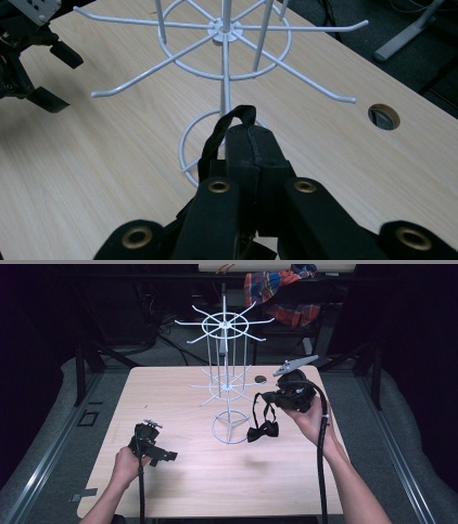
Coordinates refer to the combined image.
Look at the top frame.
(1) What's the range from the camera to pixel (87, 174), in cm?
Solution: 34.4 centimeters
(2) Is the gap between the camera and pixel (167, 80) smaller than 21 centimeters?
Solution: No
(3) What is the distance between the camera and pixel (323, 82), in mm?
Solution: 437 millimeters
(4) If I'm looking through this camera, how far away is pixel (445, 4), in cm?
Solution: 147.7 centimeters
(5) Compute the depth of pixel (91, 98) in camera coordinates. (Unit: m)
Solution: 0.403 meters
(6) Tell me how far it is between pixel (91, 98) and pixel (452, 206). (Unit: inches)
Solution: 21.4 inches
